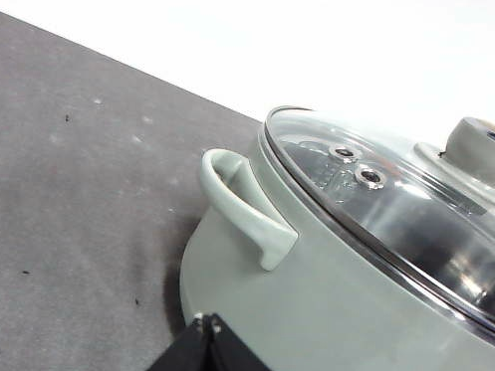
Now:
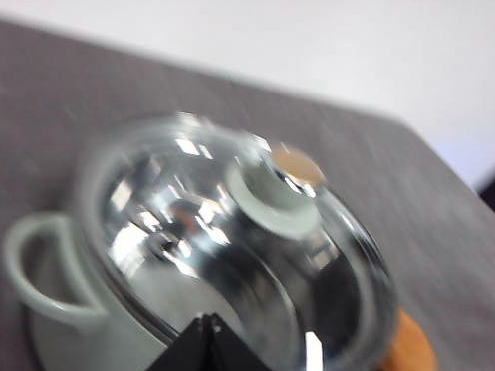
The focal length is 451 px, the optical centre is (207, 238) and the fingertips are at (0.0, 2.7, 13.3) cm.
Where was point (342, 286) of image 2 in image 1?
out of view
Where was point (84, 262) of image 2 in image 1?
[268, 181]
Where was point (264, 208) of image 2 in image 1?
[465, 175]
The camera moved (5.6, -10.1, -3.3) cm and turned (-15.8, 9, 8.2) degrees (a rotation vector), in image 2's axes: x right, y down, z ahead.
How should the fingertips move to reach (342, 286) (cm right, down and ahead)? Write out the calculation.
Same point in image 1: out of view, so can't triangulate
Estimated depth ≈ 36.6 cm
Right of the camera = (x - centre x) * depth / focal length = (342 - 207) * 36.6 / 451 = 11.0 cm
Down from the camera = (y - centre y) * depth / focal length = (286 - 238) * 36.6 / 451 = 3.9 cm
From the fingertips = (right, down, depth) - fingertips = (11.0, 3.9, 36.6) - (0.0, 2.7, 13.3) = (11.0, 1.2, 23.3) cm
Between the fingers? no
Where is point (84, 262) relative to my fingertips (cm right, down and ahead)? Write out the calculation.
Same point in image 1: (268, 181)
Lens distortion: small
With the camera's turn undone = (268, 181) rotated by (15.8, -9, -8.2) degrees = (180, 44)
Parallax in y = 44 - 262 = -218 px
Pixels from centre = 44 - 238 = -194 px
Depth = (focal length * move down - pixels from centre * move ahead) / parallax = (451 * (-10.1) - (-194) * (-3.3)) / (-218) = (-4555.1 - 640.2) / (-218) = -5195.3 / (-218) = 23.8 cm
Right of the camera = (x - centre x) * depth / focal length = (84 - 207) * 23.8 / 451 = -6.5 cm
Down from the camera = (y - centre y) * depth / focal length = (262 - 238) * 23.8 / 451 = 1.3 cm
From the fingertips = (right, down, depth) - fingertips = (-6.5, 1.3, 23.8) - (0.0, 2.7, 13.3) = (-6.5, -1.4, 10.5) cm
Between the fingers? no
